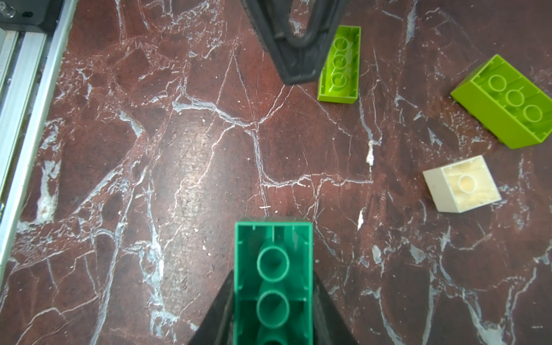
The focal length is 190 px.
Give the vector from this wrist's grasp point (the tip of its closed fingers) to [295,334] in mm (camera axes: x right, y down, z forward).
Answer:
(9, 10, -19)

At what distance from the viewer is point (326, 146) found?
0.171 m

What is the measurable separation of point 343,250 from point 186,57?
218mm

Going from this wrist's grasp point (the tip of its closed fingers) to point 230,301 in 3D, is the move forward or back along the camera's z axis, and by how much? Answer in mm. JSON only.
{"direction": "back", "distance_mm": 21}

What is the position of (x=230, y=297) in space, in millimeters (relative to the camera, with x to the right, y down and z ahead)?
(-16, 47, 76)

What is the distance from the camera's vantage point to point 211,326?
64mm

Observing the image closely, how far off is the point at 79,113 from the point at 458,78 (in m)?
0.354

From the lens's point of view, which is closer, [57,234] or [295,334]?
[295,334]

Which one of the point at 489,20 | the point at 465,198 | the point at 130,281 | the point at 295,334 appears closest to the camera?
the point at 295,334

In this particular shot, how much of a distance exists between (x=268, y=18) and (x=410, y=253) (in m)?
0.182

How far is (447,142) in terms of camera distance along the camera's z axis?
0.168 m

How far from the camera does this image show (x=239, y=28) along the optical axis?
0.628 feet

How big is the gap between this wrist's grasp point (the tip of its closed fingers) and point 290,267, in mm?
17

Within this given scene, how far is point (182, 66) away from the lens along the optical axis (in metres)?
0.187

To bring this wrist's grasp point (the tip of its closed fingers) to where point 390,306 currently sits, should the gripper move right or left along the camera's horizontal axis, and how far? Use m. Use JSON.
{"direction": "right", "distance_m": 0.092}

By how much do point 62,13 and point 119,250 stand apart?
23.3 centimetres

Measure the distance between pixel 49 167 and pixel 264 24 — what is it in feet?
0.768

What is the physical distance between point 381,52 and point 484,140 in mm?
114

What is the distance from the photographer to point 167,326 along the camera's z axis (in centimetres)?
15.4

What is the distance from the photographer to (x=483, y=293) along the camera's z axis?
0.490 feet

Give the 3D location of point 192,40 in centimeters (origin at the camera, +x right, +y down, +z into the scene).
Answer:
(-7.8, -11.9, 19.1)

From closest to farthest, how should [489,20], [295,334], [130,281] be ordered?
[295,334], [130,281], [489,20]

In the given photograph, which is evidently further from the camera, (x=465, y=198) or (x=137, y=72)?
(x=137, y=72)

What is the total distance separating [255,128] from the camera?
0.175 m

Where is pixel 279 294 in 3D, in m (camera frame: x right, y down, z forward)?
(0.003, 0.044, 0.074)

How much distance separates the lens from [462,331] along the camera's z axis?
0.146 meters

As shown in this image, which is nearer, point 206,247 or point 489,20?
point 206,247
